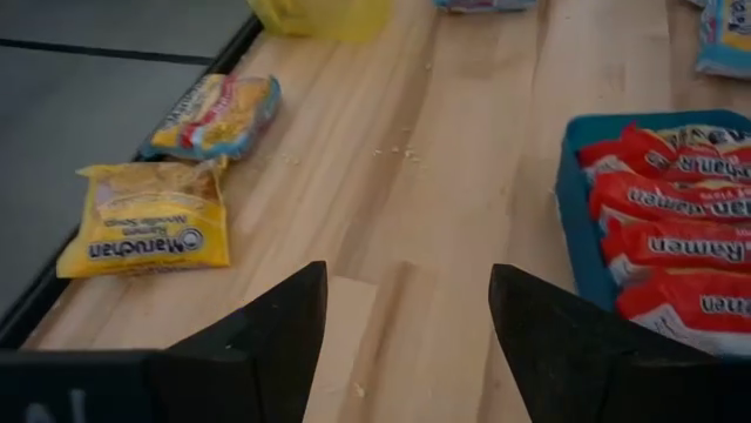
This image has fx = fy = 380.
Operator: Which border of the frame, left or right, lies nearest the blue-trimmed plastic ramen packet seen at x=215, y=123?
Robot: Left.
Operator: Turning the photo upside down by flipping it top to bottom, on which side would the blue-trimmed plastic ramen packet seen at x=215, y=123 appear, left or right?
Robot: Left.
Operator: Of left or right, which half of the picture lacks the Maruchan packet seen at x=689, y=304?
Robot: Left.
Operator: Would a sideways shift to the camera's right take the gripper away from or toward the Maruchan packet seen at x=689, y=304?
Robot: Toward.
